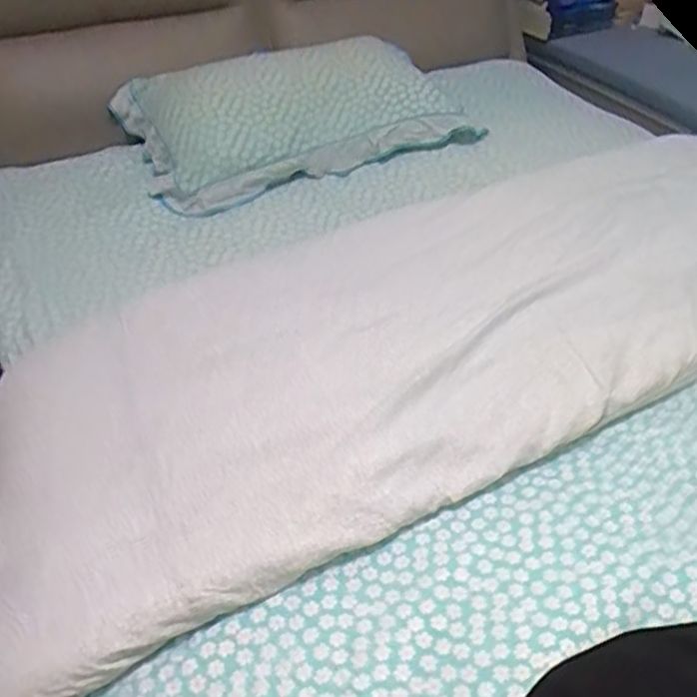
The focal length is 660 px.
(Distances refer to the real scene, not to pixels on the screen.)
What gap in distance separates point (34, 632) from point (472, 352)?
2.117 ft

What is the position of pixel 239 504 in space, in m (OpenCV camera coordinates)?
(-0.127, 0.181, 0.770)

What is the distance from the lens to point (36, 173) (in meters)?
1.518

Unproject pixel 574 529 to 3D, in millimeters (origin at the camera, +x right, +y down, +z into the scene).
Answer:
(263, 211, 773)

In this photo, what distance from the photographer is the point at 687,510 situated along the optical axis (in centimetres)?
79.9

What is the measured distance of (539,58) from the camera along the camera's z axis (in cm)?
211.1

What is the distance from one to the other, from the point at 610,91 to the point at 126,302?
1.662 meters

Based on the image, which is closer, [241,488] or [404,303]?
[241,488]

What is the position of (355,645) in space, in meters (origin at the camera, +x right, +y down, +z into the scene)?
(0.008, 0.300, 0.672)

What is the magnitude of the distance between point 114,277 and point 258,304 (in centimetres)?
29.1

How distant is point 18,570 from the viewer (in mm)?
792

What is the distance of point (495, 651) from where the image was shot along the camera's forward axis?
67.0 cm

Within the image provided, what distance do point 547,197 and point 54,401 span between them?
3.214 ft

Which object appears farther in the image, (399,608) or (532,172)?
(532,172)

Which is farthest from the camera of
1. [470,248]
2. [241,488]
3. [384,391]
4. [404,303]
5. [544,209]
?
[544,209]

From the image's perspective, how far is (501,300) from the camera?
1041 mm

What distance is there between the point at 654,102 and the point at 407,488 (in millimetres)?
1737

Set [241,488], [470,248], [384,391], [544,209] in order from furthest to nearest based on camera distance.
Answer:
[544,209] → [470,248] → [384,391] → [241,488]

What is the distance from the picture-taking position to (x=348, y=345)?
0.962 m

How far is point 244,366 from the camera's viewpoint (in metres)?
0.944

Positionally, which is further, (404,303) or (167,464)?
(404,303)

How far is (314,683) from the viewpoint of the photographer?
64.8cm

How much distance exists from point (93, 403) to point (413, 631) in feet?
1.890
